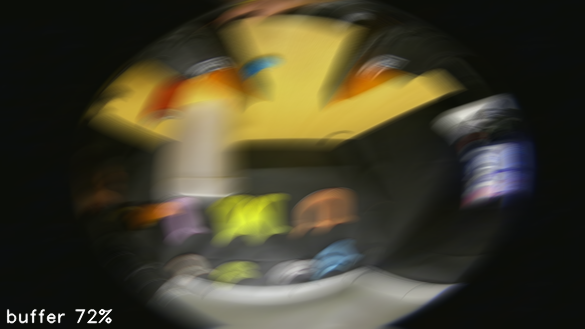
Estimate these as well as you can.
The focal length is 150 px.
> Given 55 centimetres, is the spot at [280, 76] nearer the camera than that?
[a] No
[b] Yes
[b]
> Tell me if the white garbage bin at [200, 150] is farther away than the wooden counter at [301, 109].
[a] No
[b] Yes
[a]
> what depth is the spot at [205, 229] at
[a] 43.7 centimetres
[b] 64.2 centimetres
[b]
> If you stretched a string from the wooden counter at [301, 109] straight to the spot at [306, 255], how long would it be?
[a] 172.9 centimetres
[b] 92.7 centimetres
[b]
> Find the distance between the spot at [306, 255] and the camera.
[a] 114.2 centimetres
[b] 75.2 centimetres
[b]
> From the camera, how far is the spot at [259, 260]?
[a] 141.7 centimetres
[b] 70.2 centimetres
[b]
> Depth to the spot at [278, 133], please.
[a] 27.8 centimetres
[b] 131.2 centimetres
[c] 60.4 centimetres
[c]
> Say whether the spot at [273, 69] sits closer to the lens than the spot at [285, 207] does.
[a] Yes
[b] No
[a]
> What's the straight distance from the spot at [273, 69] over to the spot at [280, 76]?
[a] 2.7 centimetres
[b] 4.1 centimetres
[a]
